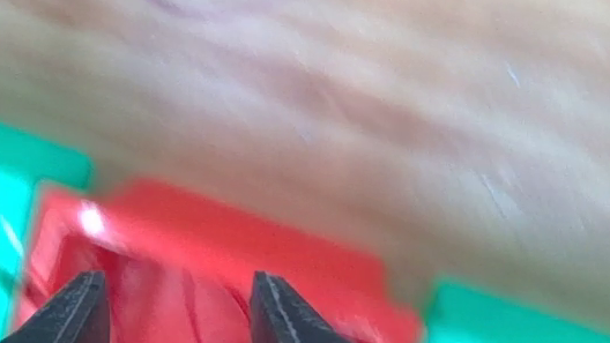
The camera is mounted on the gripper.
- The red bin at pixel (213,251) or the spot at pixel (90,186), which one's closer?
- The red bin at pixel (213,251) sits closer.
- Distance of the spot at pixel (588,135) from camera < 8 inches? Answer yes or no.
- No.
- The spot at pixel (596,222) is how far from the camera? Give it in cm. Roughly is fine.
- 28 centimeters.
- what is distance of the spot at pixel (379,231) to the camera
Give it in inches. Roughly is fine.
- 11 inches or so.
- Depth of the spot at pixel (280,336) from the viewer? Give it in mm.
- I'd estimate 107 millimeters.
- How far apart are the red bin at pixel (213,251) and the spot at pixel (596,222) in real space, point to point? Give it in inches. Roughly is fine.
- About 6 inches apart.
